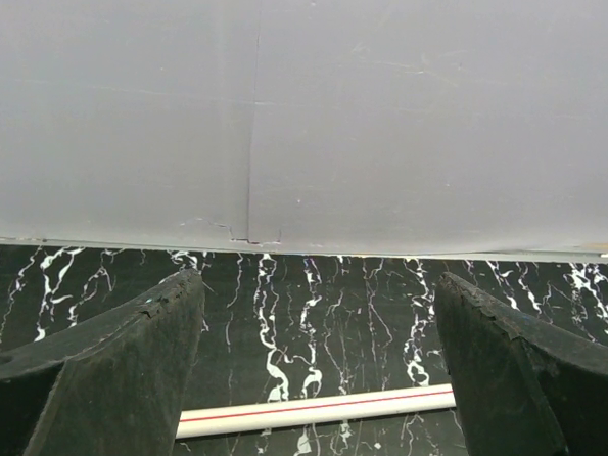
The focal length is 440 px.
<question>Check whether the distance from the camera to pixel (509, 192) exceeds 20 cm. True or false?</question>
<answer>True.</answer>
<question>What is the distance between the camera and pixel (469, 254)? In cm, please. No need to be exact.</question>
<answer>65 cm.</answer>
<question>I'm trying to figure out how much farther back pixel (368, 253) is than pixel (593, 42). Any idea? In cm, please. No need to be exact.</question>
<answer>21 cm.</answer>
<question>From the camera, how far is pixel (399, 48)? In cm, please. No need to be exact.</question>
<answer>42 cm.</answer>
<question>Length of the straight line joining pixel (593, 42) and pixel (399, 48)? In cm, please. No need to be exact.</question>
<answer>20 cm.</answer>
<question>Is pixel (516, 334) more in the foreground than pixel (433, 34)? True or false?</question>
<answer>True.</answer>
